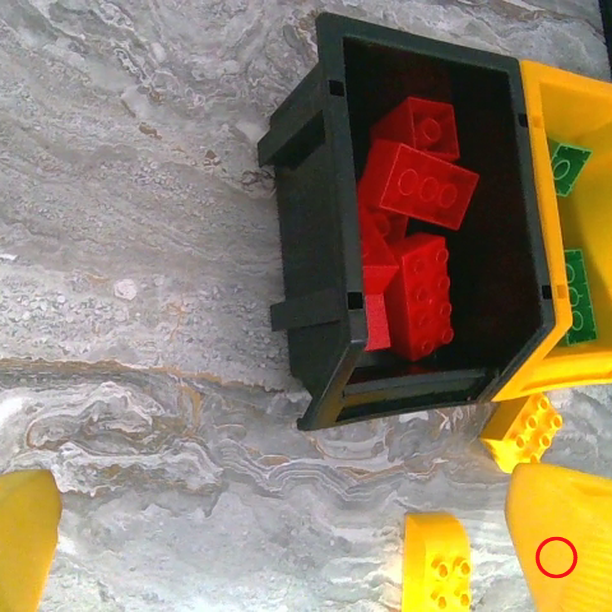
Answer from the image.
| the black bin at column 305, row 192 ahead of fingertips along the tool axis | 6.8 inches. |
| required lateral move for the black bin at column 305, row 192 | Right. |
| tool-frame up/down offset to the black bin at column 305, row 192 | Up by 0.7 inches. |
